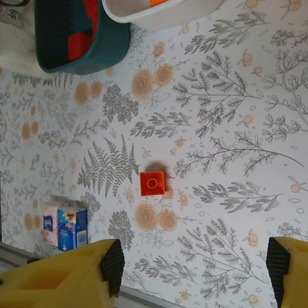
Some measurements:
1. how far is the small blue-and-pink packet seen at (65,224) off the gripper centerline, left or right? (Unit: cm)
21.7 centimetres to the left
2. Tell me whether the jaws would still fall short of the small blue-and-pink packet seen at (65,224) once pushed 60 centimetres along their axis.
nope
